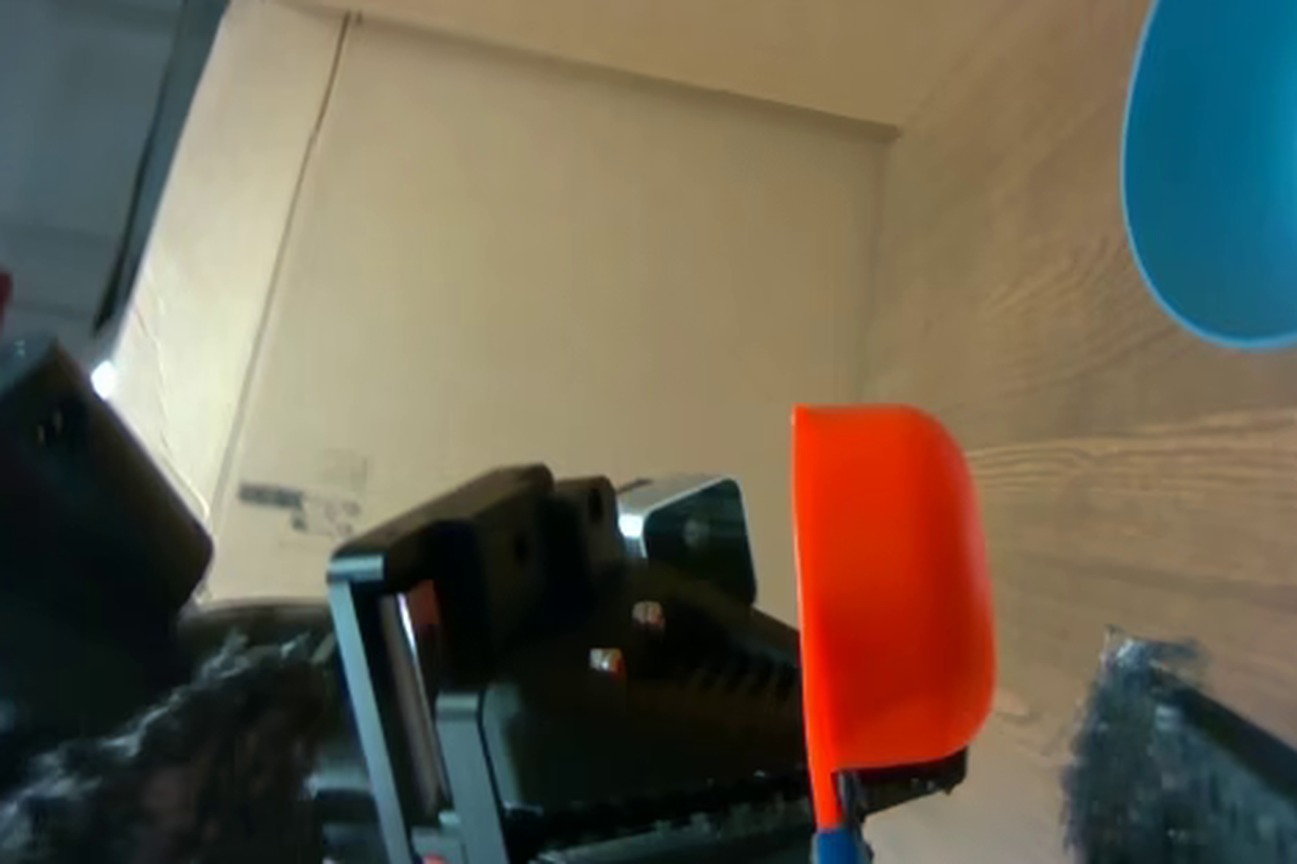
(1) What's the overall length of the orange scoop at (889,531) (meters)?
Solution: 0.057 meters.
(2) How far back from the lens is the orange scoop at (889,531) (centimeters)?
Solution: 13.6 centimeters.
